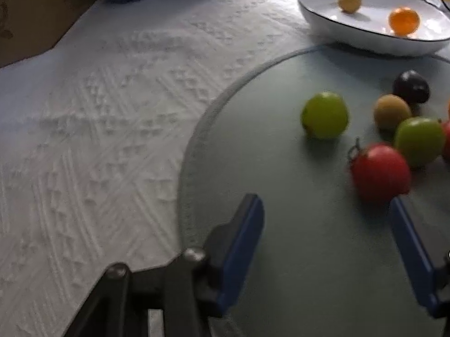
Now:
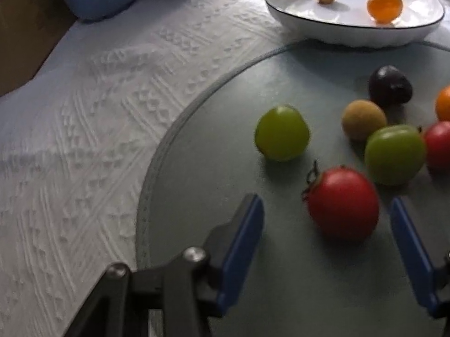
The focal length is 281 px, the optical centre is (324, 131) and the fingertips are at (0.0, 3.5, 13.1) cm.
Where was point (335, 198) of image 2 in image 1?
[378, 168]
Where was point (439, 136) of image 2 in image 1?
out of view
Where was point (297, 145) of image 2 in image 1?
[340, 126]
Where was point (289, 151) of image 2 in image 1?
[333, 130]
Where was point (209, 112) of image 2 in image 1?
[249, 95]
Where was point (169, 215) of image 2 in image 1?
[215, 182]
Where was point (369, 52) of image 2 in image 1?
[390, 59]
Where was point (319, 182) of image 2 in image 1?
[363, 155]
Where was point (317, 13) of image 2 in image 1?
[345, 19]
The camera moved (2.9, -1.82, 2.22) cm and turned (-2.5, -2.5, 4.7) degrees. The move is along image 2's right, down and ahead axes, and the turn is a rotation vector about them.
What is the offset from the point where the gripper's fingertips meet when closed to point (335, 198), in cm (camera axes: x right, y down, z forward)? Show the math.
Match in image 1: (378, 168)
Lens distortion: small
Without the rotation = (378, 168) rotated by (2.5, 2.5, -4.7) degrees = (393, 151)
Parallax in x = 393 − 335 = 58 px
Pixels from centre = 393 − 324 = 69 px
Depth = (focal length × move right − pixels from centre × move ahead) / parallax = (281 × 2.9 − 69 × 2.22) / 58 = (814.9 − 153.18) / 58 = 661.72 / 58 = 11.4 cm
Right of the camera = (x − centre x) × depth / focal length = (335 − 324) × 11.4 / 281 = 0.4 cm
Down from the camera = (y − centre y) × depth / focal length = (198 − 131) × 11.4 / 281 = 2.7 cm
Offset = (right, down, depth) − fingertips = (0.4, 2.7, 11.4) − (0.0, 3.5, 13.1) = (0.4, -0.8, -1.7) cm
Between the fingers? maybe
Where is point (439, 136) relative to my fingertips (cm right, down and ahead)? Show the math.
Match in image 1: out of view, so can't triangulate
Estimated depth ≈ 13.8 cm
Right of the camera ≈ 6.0 cm
Down from the camera ≈ 0.2 cm
Offset = (right, down, depth) − fingertips = (6.0, 0.2, 13.8) − (0.0, 3.5, 13.1) = (6.0, -3.3, 0.7) cm
Between the fingers? no
